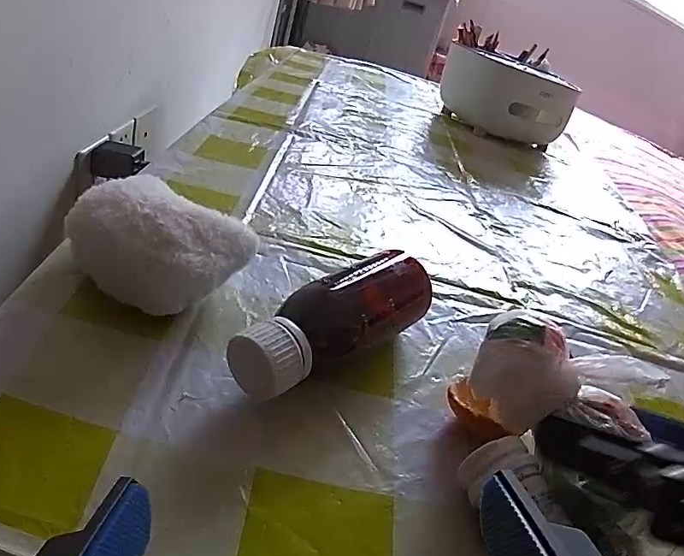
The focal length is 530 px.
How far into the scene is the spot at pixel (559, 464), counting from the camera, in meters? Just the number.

0.160

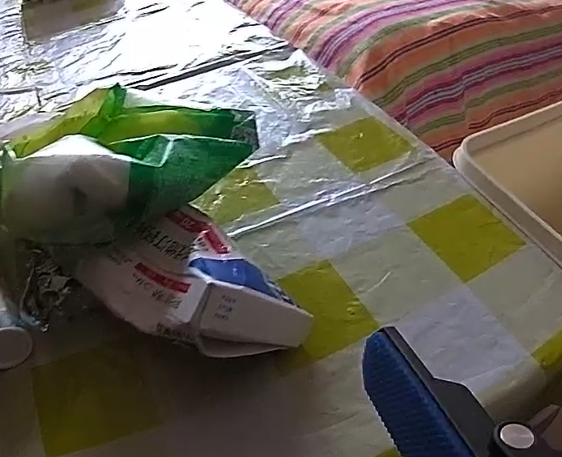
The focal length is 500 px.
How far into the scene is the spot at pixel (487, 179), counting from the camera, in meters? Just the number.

0.304

